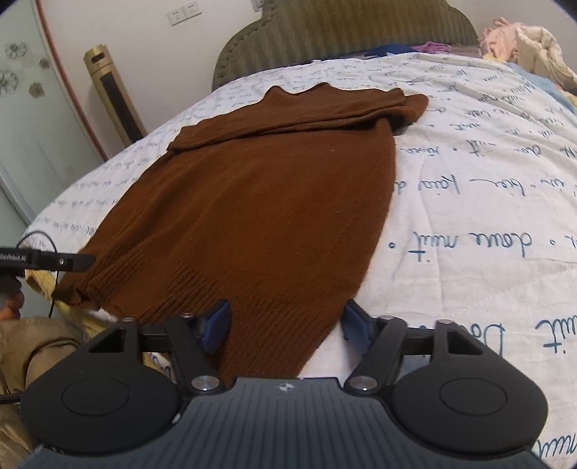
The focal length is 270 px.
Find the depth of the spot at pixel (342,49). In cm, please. 129.0 centimeters
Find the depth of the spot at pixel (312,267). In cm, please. 17.0 centimeters
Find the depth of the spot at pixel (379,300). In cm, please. 14.9 centimeters
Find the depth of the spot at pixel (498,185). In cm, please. 17.2 centimeters
